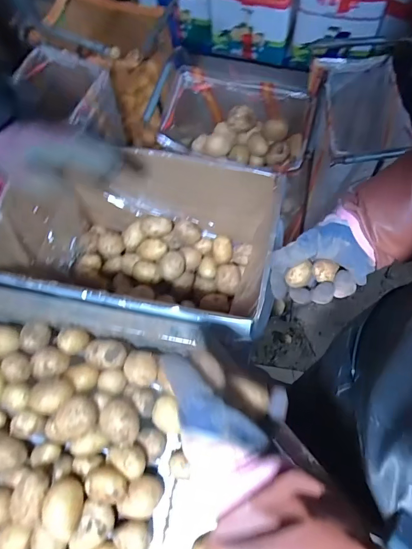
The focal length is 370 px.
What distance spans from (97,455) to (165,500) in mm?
101

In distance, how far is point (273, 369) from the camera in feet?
4.03

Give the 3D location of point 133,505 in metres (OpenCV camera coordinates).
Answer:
(-0.084, 0.267, 0.413)

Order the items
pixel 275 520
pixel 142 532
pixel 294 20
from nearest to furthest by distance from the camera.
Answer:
pixel 275 520 < pixel 142 532 < pixel 294 20

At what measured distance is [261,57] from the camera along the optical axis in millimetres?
1650

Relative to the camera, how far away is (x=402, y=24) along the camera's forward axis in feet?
4.53

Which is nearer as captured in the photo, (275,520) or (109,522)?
(275,520)

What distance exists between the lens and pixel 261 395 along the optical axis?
33.5 centimetres

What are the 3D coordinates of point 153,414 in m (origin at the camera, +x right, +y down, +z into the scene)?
(-0.065, 0.177, 0.460)

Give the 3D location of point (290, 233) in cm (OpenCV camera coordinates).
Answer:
(23.2, -10.7, 102.0)

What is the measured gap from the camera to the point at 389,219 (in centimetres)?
38.2

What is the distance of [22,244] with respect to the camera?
0.65 m

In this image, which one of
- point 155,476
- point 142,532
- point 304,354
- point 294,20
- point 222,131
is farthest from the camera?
point 294,20

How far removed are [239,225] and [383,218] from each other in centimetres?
37.0

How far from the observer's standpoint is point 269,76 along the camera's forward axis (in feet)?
6.17

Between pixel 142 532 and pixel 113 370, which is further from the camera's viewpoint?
pixel 113 370

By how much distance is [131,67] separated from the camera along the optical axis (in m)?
0.94

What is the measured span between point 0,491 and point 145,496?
0.17 metres

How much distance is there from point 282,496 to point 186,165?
0.51 meters

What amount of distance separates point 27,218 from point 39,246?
53 mm

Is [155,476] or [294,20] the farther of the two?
[294,20]

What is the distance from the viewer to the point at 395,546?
0.23 metres

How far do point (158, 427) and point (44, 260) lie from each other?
39.9 cm
